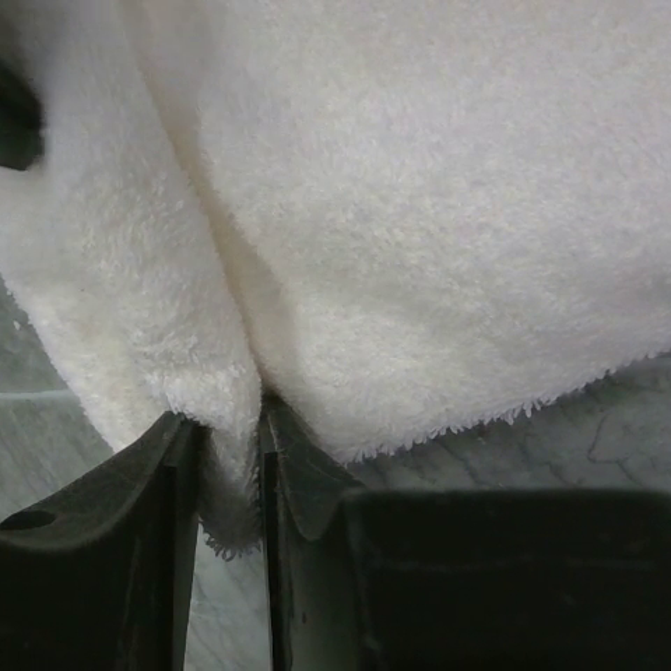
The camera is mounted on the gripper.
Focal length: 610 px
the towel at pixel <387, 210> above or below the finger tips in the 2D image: Above.
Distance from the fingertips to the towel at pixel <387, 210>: 6.7 centimetres.
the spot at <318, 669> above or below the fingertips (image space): Below.
